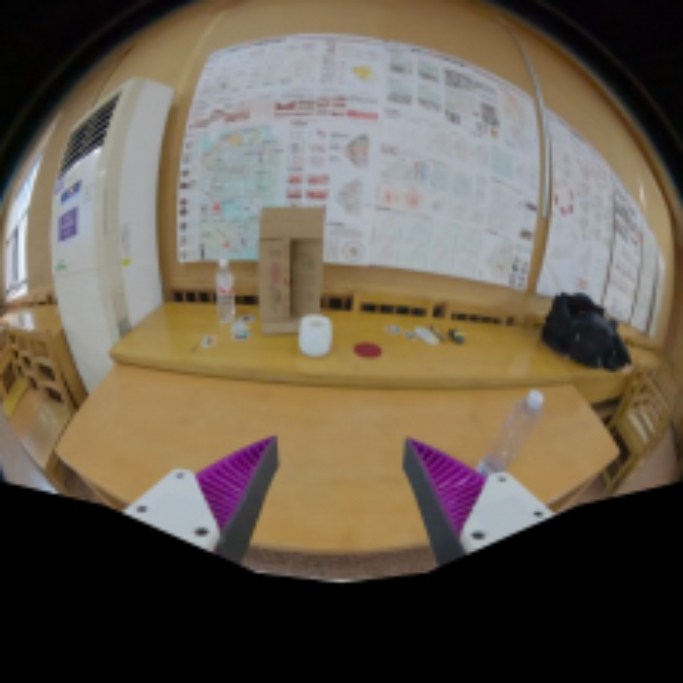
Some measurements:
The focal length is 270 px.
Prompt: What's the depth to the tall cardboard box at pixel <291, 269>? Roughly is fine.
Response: 912mm.

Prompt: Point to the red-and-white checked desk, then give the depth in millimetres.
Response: I can't see the red-and-white checked desk here.

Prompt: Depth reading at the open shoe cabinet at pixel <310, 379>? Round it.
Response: The camera can't see the open shoe cabinet from here.

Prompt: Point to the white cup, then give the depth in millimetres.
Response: <315, 336>, 731mm

